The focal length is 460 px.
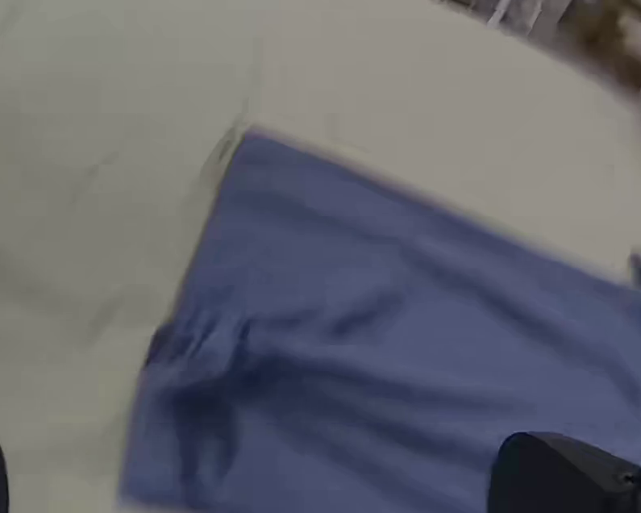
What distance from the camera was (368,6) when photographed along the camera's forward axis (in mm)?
745

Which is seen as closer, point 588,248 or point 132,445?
point 132,445

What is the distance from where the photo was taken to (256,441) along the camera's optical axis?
0.769 ft

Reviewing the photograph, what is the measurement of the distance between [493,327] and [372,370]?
123mm

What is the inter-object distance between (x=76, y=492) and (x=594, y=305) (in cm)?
46.7

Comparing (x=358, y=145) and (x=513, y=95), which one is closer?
(x=358, y=145)

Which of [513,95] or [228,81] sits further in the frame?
[513,95]

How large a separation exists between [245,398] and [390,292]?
13.6cm

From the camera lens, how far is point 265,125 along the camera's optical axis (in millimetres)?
408

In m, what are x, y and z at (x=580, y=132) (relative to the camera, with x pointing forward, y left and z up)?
(0.726, -0.471, 0.208)

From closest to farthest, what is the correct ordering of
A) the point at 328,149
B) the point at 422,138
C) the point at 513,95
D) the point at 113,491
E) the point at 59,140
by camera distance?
the point at 113,491 → the point at 59,140 → the point at 328,149 → the point at 422,138 → the point at 513,95

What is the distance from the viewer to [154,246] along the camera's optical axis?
28.6cm

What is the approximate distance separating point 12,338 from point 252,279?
0.504 ft

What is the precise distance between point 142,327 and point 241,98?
0.261 meters

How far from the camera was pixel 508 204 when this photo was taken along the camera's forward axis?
0.471 metres

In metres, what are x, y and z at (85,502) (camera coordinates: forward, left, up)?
(0.183, 0.108, -0.123)

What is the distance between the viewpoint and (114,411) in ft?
0.705

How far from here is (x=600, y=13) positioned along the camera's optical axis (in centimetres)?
435.0

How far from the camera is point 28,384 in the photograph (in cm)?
20.3

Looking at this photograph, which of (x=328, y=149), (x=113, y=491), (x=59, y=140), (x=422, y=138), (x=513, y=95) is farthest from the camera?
(x=513, y=95)

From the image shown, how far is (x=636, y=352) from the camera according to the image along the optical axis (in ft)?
1.324

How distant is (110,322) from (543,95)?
835mm

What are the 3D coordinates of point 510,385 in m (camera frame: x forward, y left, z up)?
(0.321, -0.144, -0.097)
